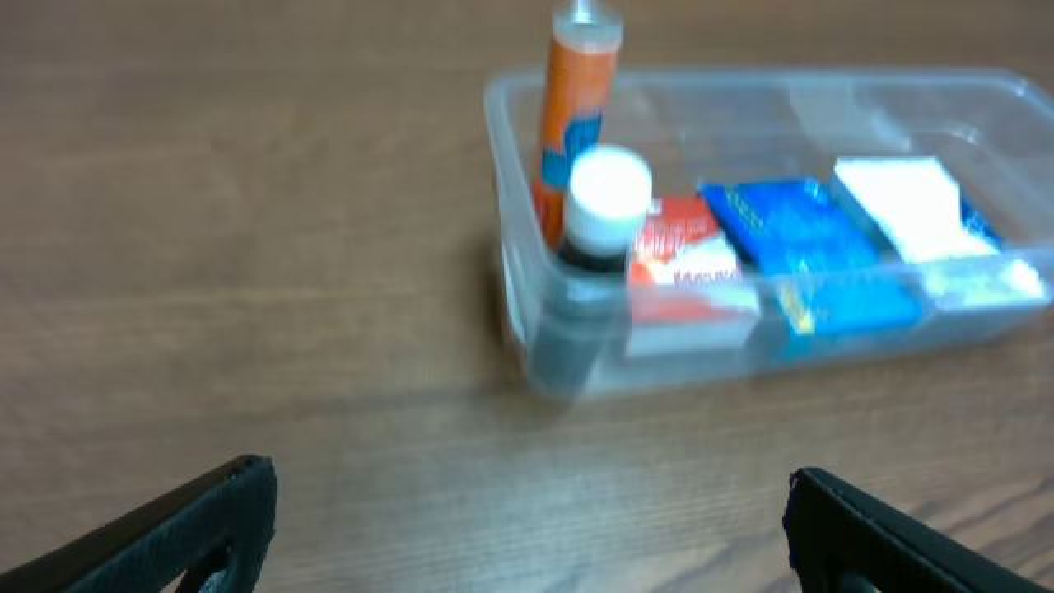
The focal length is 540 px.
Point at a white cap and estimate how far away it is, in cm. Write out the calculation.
Pixel: (610, 190)
Edge pixels: (597, 256), (618, 147)
Span in pixels = √((618 − 597)² + (256 − 147)²) = 111 px
Actual span ≈ 4.0 cm
Depth = focal length × actual span ÷ span in pixels = 540 × 4.0 ÷ 111 = 19.5 cm
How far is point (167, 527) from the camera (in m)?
0.068
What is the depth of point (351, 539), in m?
0.210
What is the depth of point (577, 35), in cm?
19.6
